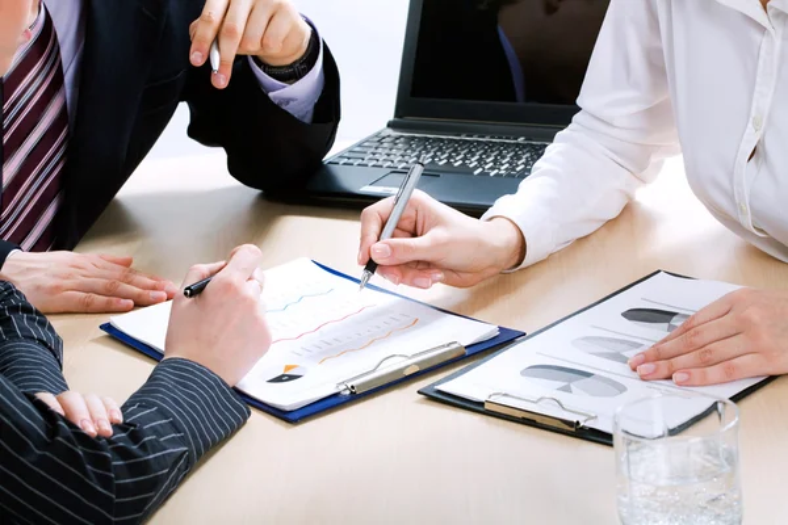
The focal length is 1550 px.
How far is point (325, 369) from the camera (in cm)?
118.3
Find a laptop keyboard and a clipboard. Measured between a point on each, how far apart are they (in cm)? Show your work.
Laptop keyboard: at (447, 155), depth ≈ 167.9 cm
Clipboard: at (364, 379), depth ≈ 114.7 cm
Difference in the image plane ≈ 21.8 cm
Depth difference = 167.9 - 114.7 = 53.2 cm
Distance = √(difference in the image plane² + depth difference²) = √(21.8² + 53.2²) = 57.5 cm
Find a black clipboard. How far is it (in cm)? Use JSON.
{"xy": [550, 420], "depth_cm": 109.1}
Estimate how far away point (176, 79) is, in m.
1.610
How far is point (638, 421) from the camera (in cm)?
101.2
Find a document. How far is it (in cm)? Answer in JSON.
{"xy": [323, 332], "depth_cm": 124.7}
